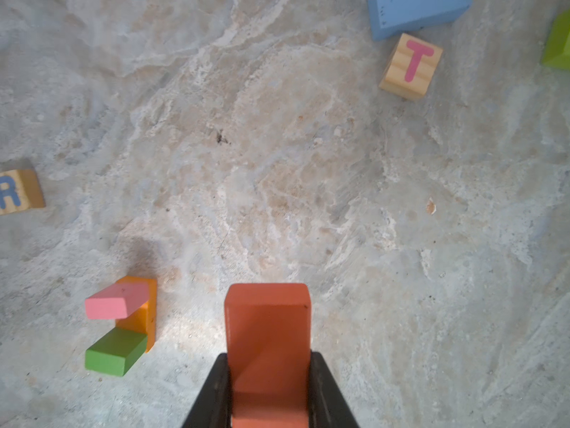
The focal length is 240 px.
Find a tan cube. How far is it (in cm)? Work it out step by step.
Pixel: (410, 70)
Edges: (391, 59), (432, 77)
Apparent size = √((432 - 391)² + (77 - 59)²) = 45 px
Actual size ≈ 3.1 cm
Depth = focal length · actual size / apparent size = 240 · 3.1 / 45 = 16.5 cm
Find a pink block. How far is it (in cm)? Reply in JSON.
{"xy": [114, 303], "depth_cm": 16.8}
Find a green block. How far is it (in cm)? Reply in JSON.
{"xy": [112, 355], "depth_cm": 17.4}
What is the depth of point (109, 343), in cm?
18.6
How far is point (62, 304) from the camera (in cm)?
22.0
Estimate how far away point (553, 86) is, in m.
0.177
